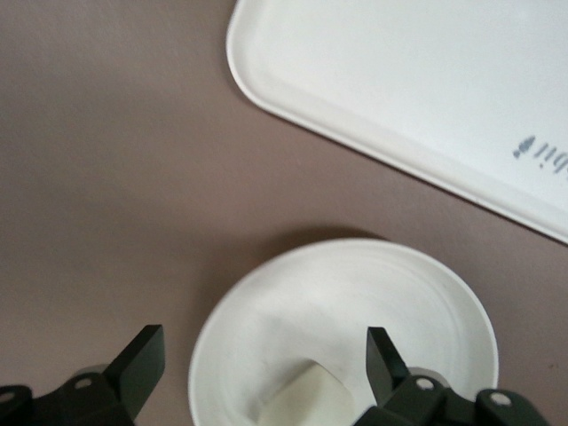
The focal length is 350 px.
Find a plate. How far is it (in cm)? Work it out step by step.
Location: (303, 311)
Edge pixels: (196, 343), (483, 311)
Apparent size = √((483 - 196)² + (343 - 311)²) = 289 px
Actual size ≈ 17.8 cm
Distance = focal length × actual size / apparent size = 350 × 17.8 / 289 = 21.6 cm
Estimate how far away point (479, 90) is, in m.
0.204
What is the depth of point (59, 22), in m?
0.189
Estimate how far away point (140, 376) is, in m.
0.127
